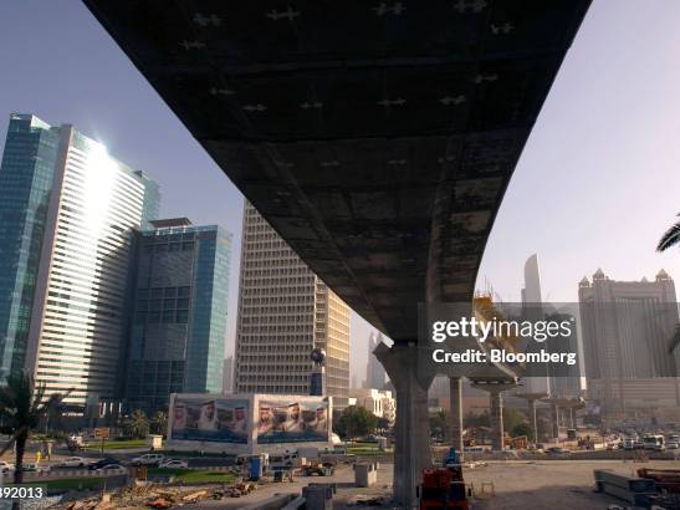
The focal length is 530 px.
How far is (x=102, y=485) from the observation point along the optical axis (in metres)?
47.9

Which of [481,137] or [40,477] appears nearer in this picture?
[481,137]

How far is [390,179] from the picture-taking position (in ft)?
42.2

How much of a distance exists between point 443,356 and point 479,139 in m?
36.7

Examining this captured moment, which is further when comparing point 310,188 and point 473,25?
point 310,188

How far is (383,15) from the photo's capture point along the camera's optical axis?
6.96 meters

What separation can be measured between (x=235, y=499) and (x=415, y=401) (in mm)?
15866

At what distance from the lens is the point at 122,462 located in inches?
2767

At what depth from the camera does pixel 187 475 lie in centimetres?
5615

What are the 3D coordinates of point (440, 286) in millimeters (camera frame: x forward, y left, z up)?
(27051, -5202, -1632)

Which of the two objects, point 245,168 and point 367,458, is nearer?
point 245,168

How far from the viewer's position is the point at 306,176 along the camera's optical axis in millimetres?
12696

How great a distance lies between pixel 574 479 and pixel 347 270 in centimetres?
4192

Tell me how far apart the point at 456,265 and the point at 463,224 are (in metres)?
6.09

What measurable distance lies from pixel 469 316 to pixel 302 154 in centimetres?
2580

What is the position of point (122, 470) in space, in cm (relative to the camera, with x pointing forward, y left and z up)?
(5939, 2433, -2415)

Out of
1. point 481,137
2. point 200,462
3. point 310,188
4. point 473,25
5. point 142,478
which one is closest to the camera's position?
point 473,25

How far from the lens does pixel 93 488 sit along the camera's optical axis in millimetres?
46872

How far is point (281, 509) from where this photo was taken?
84.9 feet

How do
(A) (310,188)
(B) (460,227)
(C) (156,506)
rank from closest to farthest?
(A) (310,188), (B) (460,227), (C) (156,506)

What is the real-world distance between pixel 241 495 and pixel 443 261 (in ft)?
98.1

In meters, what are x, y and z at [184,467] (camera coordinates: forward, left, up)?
(62.44, 18.31, -25.00)

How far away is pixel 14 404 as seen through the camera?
80.2 ft
